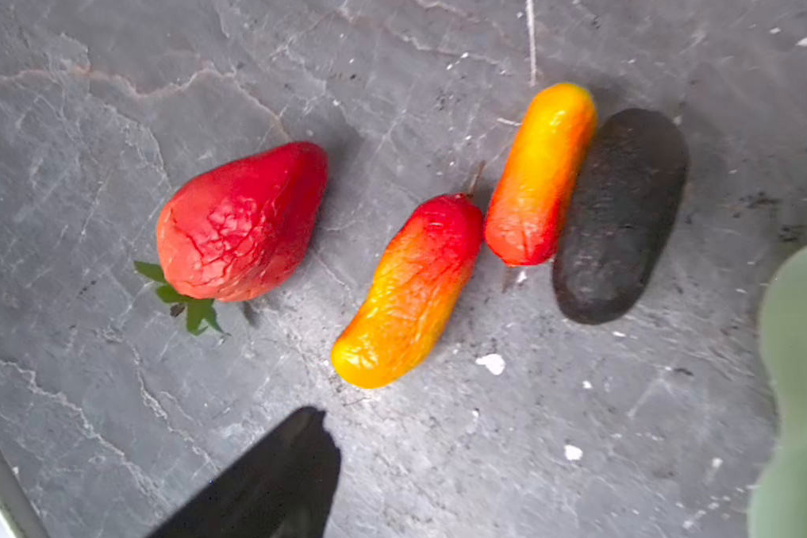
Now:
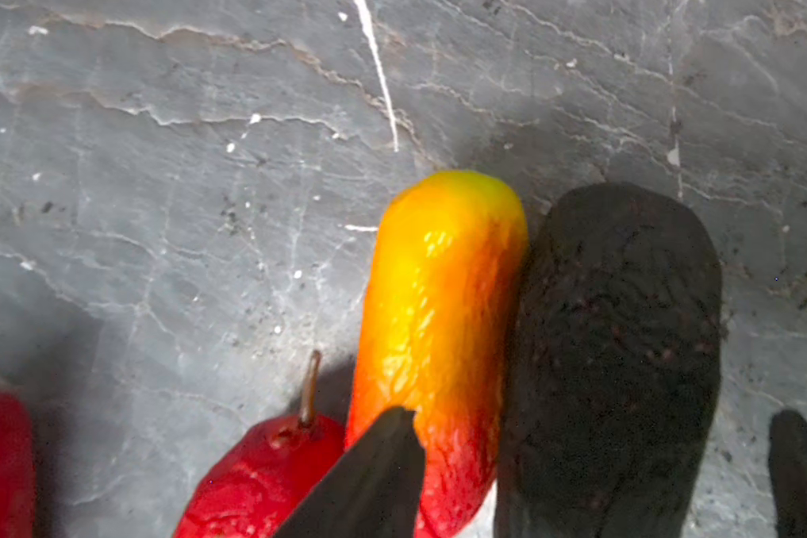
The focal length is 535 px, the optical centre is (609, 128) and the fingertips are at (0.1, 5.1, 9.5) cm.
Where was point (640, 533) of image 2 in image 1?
[628, 255]
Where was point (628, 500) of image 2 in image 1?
[625, 237]
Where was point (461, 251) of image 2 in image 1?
[567, 119]
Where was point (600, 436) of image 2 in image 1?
[618, 201]
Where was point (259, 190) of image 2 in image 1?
[458, 91]
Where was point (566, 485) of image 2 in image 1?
[597, 222]
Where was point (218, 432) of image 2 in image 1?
[408, 209]
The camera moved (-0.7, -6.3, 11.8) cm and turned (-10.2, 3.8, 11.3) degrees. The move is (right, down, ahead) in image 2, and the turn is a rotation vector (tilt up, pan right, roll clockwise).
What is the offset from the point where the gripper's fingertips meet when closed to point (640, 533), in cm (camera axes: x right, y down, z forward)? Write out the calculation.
Match in image 1: (628, 255)
Lens distortion: small
Without the rotation = (628, 255) rotated by (10.2, -3.8, -11.3) degrees = (607, 155)
Parallax in y = 155 - 533 = -378 px
Pixels from centre = 155 - 128 = 27 px
Depth = (focal length * move down - pixels from centre * move ahead) / parallax = (535 * (-6.3) - 27 * 11.8) / (-378) = (-3370.5 - 318.6) / (-378) = -3689.1 / (-378) = 9.8 cm
Right of the camera: about 0.6 cm
Down from the camera: about 6.9 cm
From the fingertips = (right, down, depth) - fingertips = (0.6, 6.9, 9.8) - (0.1, 5.1, 9.5) = (0.5, 1.8, 0.3) cm
Between the fingers? maybe
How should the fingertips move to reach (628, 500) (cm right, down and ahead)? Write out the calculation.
Match in image 1: (625, 237)
Lens distortion: small
Without the rotation = (625, 237) rotated by (10.2, -3.8, -11.3) degrees = (601, 139)
Parallax in y = 139 - 500 = -361 px
Pixels from centre = 139 - 128 = 11 px
Depth = (focal length * move down - pixels from centre * move ahead) / parallax = (535 * (-6.3) - 11 * 11.8) / (-361) = (-3370.5 - 129.8) / (-361) = -3500.3 / (-361) = 9.7 cm
Right of the camera: about 0.4 cm
Down from the camera: about 6.3 cm
From the fingertips = (right, down, depth) - fingertips = (0.4, 6.3, 9.7) - (0.1, 5.1, 9.5) = (0.3, 1.2, 0.2) cm
Between the fingers? maybe
